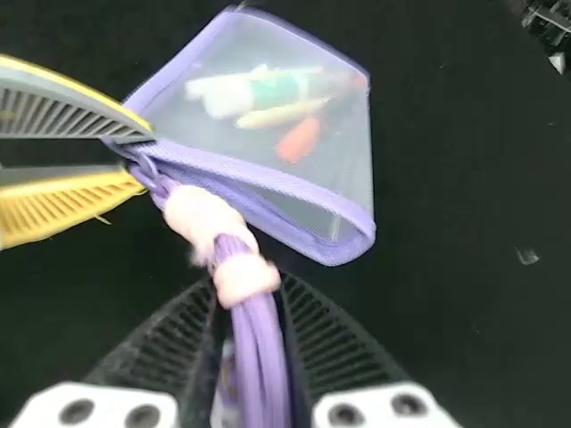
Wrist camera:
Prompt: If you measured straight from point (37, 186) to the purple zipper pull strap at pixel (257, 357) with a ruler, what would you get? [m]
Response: about 0.115 metres

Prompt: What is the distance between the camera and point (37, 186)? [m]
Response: about 0.161 metres

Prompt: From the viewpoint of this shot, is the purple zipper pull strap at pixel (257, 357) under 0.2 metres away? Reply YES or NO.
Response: YES

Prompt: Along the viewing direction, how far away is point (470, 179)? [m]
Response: about 0.351 metres

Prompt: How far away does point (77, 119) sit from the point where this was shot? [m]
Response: about 0.160 metres

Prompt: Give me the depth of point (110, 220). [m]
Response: about 0.282 metres

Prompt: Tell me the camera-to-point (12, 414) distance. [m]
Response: about 0.258 metres

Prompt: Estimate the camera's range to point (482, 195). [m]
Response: about 0.352 metres

